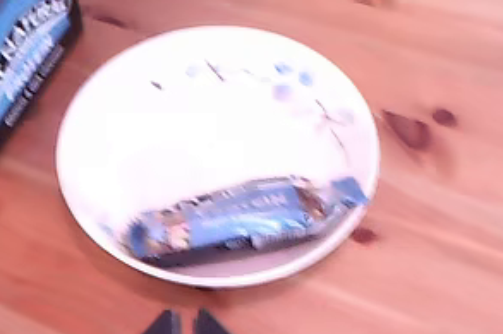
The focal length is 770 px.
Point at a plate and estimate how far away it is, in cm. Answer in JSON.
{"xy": [220, 107], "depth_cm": 52.4}
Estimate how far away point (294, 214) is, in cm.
43.7
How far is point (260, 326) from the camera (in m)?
0.440
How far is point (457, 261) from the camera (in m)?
0.455
